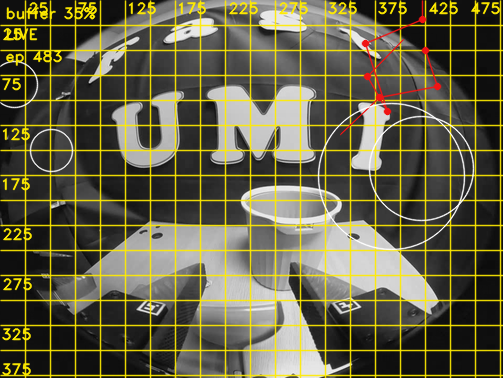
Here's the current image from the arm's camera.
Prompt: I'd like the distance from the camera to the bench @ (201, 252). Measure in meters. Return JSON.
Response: {"answer_m": 0.510}

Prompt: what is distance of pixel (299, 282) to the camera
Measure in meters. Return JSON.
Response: {"answer_m": 0.103}

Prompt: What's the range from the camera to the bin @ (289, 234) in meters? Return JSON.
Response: {"answer_m": 0.249}

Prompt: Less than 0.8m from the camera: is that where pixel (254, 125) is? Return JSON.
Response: {"answer": true}

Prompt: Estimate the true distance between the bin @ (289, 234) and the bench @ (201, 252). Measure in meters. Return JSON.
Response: {"answer_m": 0.382}

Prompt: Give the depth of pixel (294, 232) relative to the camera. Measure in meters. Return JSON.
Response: {"answer_m": 0.246}

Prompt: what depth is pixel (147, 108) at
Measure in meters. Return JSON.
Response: {"answer_m": 0.476}

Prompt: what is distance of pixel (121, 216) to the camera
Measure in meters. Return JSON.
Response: {"answer_m": 0.626}

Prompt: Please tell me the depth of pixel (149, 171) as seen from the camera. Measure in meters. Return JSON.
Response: {"answer_m": 0.582}

